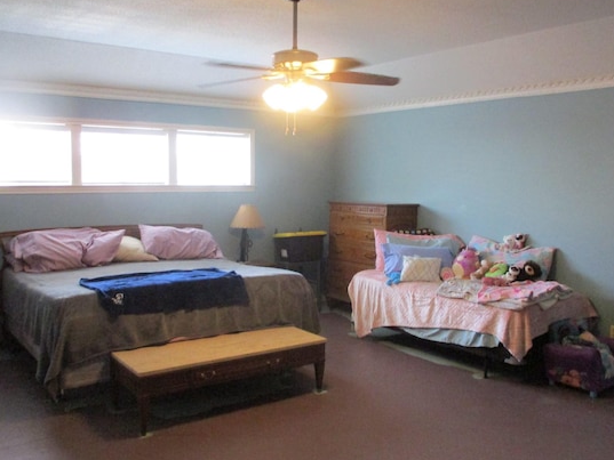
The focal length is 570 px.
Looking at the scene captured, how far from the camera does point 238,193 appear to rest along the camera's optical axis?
622cm

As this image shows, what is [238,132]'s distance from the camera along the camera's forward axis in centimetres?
622

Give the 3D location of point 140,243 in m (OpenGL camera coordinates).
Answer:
(-1.53, -0.13, -5.18)

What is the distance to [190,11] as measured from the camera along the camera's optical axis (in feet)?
11.7

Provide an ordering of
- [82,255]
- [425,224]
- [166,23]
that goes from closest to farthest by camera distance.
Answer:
[166,23], [82,255], [425,224]

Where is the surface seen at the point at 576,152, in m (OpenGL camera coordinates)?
(2.16, 0.62, -4.55)

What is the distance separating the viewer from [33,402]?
3682mm

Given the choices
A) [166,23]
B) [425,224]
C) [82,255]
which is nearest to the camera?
[166,23]

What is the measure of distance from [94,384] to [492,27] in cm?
353

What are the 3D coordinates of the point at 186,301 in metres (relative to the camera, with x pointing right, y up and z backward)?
(-0.82, -0.49, -3.87)

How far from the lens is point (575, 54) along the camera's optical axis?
4128mm

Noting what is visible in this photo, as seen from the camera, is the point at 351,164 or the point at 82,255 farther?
the point at 351,164

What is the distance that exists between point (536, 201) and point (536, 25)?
5.15 feet

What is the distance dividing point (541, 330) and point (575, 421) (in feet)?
2.40

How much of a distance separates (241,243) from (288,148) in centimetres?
126

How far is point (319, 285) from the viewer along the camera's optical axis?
645 cm

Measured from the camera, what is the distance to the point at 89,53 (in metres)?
4.54

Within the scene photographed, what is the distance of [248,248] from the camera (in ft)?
20.6

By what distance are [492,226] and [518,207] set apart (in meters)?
0.33

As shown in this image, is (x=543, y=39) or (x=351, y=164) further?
(x=351, y=164)

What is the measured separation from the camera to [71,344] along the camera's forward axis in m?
3.45

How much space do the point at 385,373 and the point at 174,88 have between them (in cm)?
333
